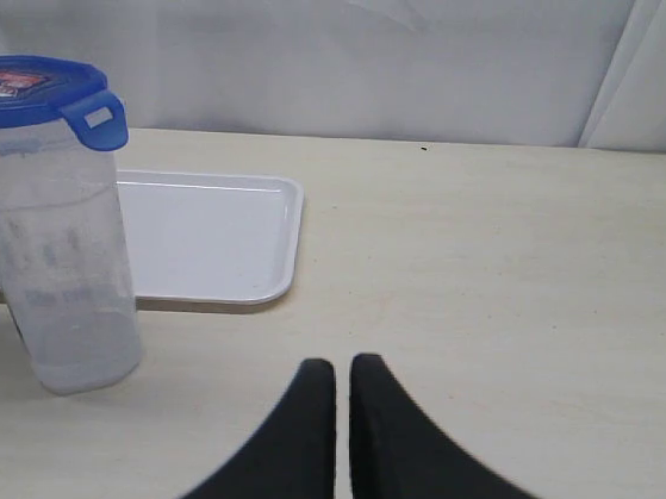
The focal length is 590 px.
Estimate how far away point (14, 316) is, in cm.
33.5
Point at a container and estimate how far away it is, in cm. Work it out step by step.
Location: (60, 262)
Edge pixels: (29, 56), (48, 388)
Span in the image = √((48 - 29)² + (388 - 56)²) = 333 px
Actual span ≈ 19.3 cm
Depth = focal length · actual span / span in the image = 590 · 19.3 / 333 = 34.2 cm
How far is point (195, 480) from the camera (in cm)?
32.2
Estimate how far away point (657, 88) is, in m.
0.697
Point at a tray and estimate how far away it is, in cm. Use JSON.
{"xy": [207, 237], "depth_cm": 52.1}
